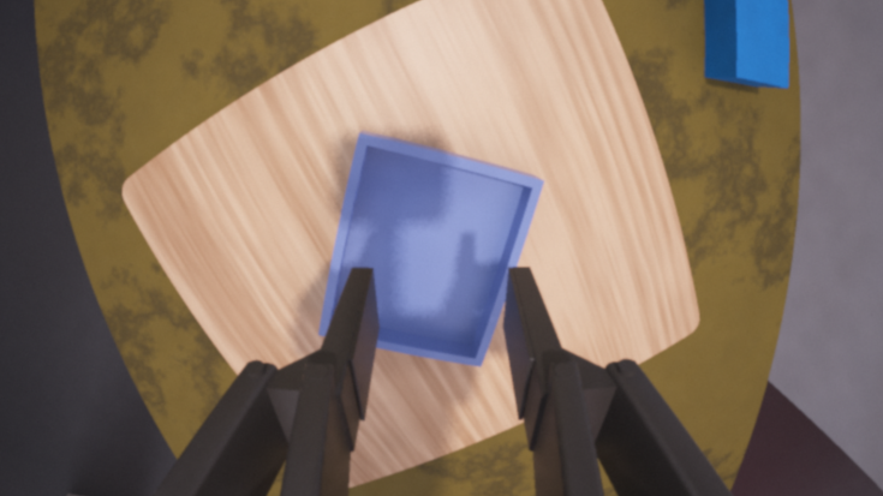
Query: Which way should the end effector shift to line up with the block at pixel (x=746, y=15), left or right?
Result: right
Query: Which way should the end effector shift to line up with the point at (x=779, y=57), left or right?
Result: right
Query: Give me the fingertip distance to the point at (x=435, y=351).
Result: 11.5 centimetres
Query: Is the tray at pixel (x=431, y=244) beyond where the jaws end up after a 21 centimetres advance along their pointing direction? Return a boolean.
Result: false
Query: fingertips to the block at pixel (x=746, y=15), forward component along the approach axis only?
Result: 11.2 centimetres
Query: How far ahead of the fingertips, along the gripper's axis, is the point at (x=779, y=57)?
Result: 11.1 centimetres
